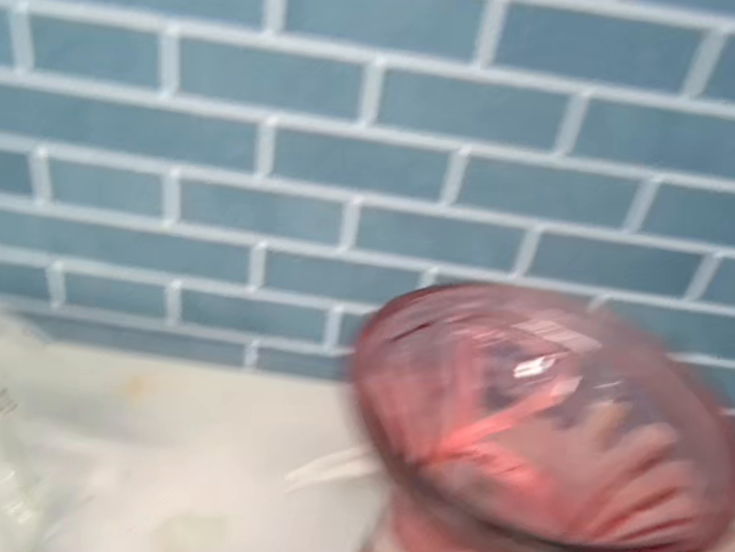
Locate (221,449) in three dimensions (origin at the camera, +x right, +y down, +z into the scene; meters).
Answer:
(-0.101, 0.112, 0.436)

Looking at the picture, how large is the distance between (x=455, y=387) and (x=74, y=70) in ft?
1.207

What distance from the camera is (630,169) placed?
18.35 inches

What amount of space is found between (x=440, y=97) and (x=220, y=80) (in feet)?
0.458

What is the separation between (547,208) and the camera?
480 millimetres

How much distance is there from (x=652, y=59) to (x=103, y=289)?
1.306 feet

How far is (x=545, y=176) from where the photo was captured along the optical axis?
469mm

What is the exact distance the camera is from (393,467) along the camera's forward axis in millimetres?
159

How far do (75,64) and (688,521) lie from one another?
0.425 m

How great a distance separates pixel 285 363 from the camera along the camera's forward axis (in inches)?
21.33

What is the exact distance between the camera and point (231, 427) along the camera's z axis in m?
0.454

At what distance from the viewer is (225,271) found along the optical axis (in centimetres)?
50.7

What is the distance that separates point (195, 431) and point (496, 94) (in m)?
0.281

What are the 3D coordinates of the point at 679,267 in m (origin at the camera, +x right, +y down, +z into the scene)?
(0.215, 0.000, 0.501)

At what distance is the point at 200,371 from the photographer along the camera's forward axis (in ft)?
1.633

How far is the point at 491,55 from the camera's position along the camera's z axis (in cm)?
43.5

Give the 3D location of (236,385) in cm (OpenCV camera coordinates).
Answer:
(-10.1, 8.0, 49.3)

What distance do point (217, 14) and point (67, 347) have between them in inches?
9.89
